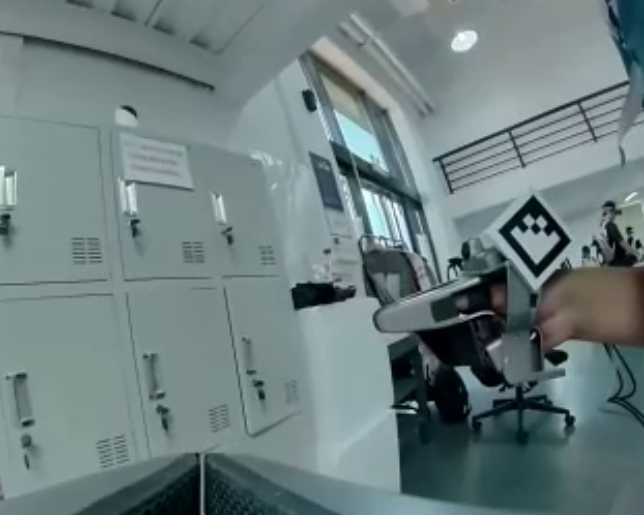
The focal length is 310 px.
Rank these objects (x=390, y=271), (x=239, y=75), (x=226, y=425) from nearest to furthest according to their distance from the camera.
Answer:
(x=226, y=425) → (x=239, y=75) → (x=390, y=271)

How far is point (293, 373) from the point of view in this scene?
3.361 feet

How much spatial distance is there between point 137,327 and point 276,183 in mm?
932

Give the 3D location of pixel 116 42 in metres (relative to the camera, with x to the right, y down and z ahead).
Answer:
(-0.950, -1.203, 1.269)

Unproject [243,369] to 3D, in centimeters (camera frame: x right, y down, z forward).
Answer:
(-21.2, 32.2, 84.6)

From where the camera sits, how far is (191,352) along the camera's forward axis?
72.1 centimetres

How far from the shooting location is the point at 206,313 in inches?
31.31

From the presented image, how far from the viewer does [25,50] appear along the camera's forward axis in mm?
921

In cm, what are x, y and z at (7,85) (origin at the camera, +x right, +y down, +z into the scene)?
(-120.6, -81.6, 80.3)

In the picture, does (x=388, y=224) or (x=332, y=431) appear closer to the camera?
(x=332, y=431)

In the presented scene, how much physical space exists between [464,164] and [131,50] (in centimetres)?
680.3

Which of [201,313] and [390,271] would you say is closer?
[201,313]

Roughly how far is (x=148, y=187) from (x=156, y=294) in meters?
0.31

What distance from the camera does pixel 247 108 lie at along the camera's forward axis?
2.15 meters

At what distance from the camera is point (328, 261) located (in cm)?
146.9

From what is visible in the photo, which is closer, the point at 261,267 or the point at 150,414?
the point at 150,414

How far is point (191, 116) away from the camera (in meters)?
1.67

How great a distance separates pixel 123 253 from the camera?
0.64 metres

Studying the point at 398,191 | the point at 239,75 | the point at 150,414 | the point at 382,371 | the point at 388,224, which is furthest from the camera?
the point at 398,191

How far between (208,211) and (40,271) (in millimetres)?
524

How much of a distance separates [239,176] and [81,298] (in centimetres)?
70.4

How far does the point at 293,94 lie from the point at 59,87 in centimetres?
210.7

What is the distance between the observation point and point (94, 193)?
0.62 m
